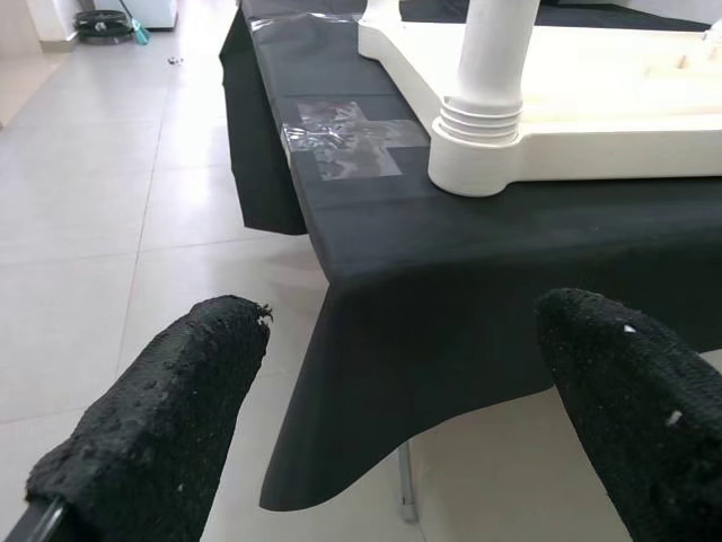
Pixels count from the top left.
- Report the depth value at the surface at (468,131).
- approx. 26.3 cm
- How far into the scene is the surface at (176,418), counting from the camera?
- approx. 6.4 cm
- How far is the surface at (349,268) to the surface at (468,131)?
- approx. 11.2 cm
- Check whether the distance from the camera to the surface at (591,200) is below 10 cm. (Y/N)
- N
